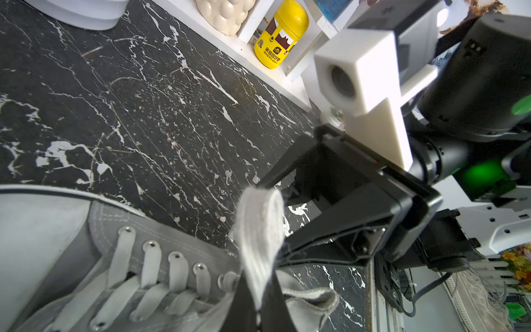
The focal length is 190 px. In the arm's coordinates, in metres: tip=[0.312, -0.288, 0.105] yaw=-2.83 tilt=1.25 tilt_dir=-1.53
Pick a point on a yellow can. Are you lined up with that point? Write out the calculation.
Yellow can: at (286, 28)
Going straight down, the gripper lands at: (208, 282)
Offset right in the image ≈ 0.058 m
Offset up in the image ≈ 0.409 m
Image right, in the arm's axes = (cos(yaw), sin(yaw)) = (cos(-2.83), sin(-2.83)) = (-0.952, -0.307)
Image up, in the arm's axes = (-sin(yaw), cos(yaw)) = (0.307, -0.952)
Move = offset right × image right + offset up × image up = 0.058 × (-0.952, -0.307) + 0.409 × (0.307, -0.952) = (0.070, -0.407) m
Goal = tip + move = (0.312, -0.288) + (0.070, -0.407) = (0.382, -0.695) m
Length of the move = √(0.070² + (-0.407)²) = 0.413 m
Lined up (within 0.02 m)? 0.413 ≥ 0.02, so no
